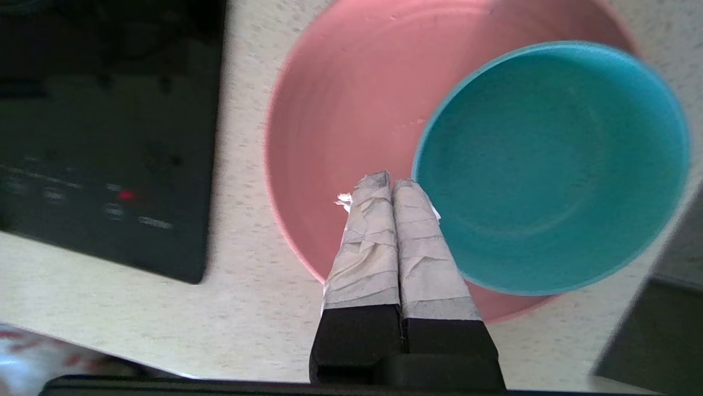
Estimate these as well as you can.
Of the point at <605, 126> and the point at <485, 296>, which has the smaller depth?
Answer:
The point at <605, 126>.
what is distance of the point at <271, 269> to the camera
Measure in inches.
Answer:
Roughly 10.6 inches.
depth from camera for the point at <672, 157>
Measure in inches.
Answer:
Roughly 6.2 inches.
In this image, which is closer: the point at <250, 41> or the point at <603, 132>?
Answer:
The point at <603, 132>.
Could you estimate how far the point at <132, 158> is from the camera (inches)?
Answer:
Roughly 9.8 inches.
